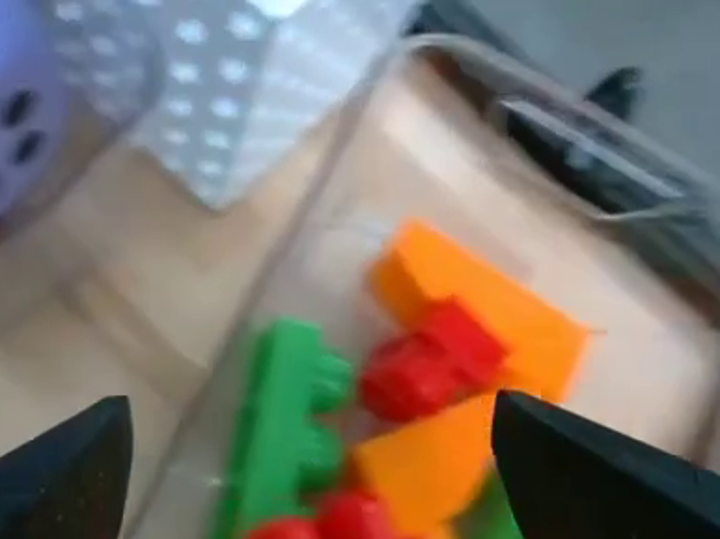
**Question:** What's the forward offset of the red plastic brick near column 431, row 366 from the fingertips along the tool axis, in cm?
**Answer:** 11.3

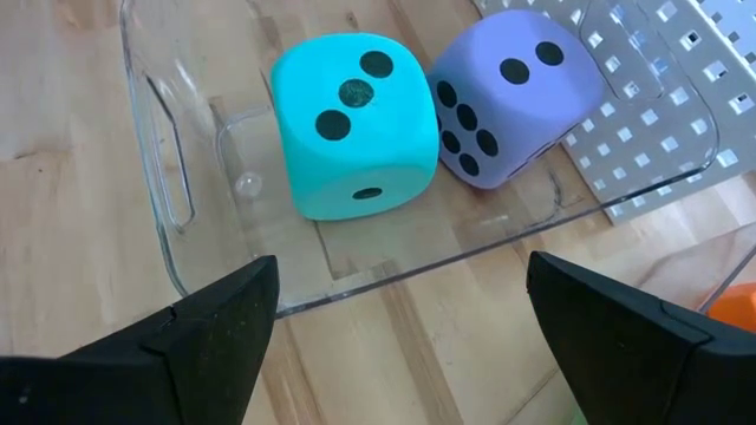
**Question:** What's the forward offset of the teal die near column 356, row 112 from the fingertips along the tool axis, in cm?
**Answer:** 9.9

